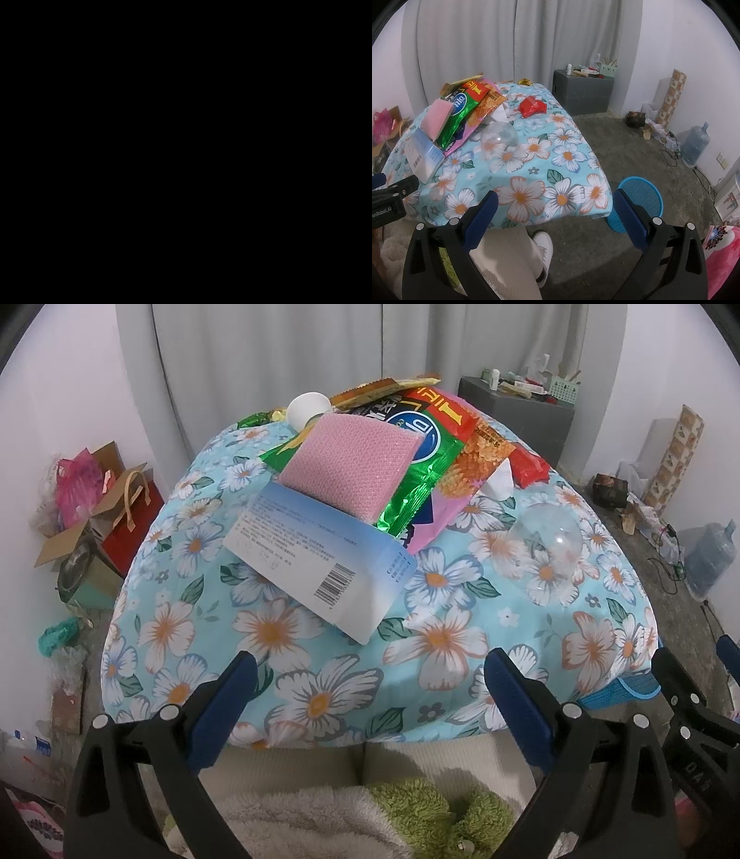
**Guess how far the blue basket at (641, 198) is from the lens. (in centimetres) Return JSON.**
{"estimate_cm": 58.7}

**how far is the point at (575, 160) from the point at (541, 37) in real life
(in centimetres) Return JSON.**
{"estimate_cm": 120.1}

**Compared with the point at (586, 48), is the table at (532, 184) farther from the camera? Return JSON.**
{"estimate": false}

